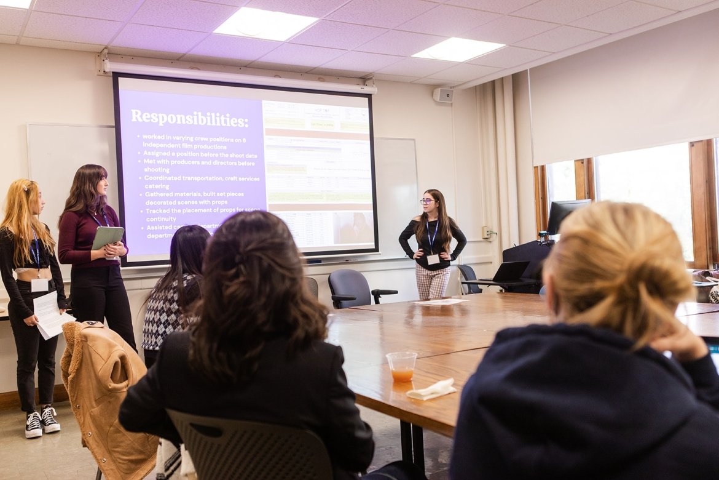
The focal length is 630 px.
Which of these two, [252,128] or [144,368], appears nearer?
[144,368]

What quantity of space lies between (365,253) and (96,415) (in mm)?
3858

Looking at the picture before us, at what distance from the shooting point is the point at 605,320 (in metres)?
0.82

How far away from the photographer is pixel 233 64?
215 inches

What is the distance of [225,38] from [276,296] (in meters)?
3.92

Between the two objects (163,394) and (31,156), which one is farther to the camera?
(31,156)

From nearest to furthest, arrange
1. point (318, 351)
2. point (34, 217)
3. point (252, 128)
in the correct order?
point (318, 351), point (34, 217), point (252, 128)

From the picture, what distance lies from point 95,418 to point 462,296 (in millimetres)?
2409

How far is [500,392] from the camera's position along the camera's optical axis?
0.82 metres

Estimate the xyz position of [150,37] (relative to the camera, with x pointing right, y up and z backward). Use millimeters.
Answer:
(-1530, 1481, -4590)

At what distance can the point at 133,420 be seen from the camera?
1.35 m

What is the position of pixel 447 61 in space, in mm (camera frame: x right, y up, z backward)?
(786, 1591, -5594)

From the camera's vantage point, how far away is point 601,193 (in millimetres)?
5977

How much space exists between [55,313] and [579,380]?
383 cm

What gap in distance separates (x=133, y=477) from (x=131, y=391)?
1195mm

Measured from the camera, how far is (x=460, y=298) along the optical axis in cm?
388

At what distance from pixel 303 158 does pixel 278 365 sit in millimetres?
4596

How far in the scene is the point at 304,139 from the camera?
5.70m

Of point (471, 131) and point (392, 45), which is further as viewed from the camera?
point (471, 131)

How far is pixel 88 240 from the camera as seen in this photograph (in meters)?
4.07

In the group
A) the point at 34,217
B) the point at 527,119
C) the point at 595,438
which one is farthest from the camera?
the point at 527,119

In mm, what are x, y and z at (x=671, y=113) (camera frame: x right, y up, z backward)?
(2587, 1048, -5207)

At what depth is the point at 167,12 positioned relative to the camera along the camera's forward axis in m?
4.11
